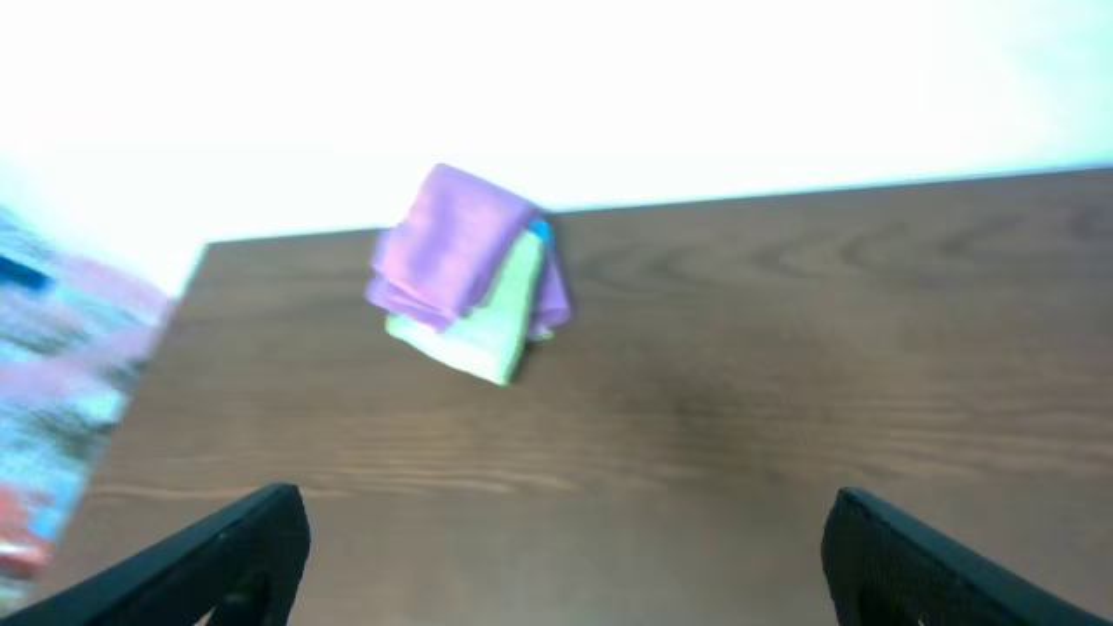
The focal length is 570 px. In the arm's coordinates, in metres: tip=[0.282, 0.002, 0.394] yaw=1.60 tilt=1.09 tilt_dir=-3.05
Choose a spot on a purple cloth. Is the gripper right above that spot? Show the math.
Purple cloth: at (442, 251)
Spot straight below the gripper: below the picture
Offset right in the picture ≈ -0.142 m
Offset up in the picture ≈ 0.320 m
Picture right, in the arm's axes = (cos(yaw), sin(yaw)) = (cos(1.60), sin(1.60)) = (-0.029, 1.000)
Picture up, in the arm's axes = (-sin(yaw), cos(yaw)) = (-1.000, -0.029)
Move = offset right × picture right + offset up × picture up = -0.142 × (-0.029, 1.000) + 0.320 × (-1.000, -0.029) = (-0.316, -0.151) m
Goal = tip + move = (0.282, 0.002) + (-0.316, -0.151) = (-0.034, -0.149) m
Distance to move = √((-0.316)² + (-0.151)²) = 0.350 m
Lined up (within 0.02 m)? 0.350 ≥ 0.02, so no
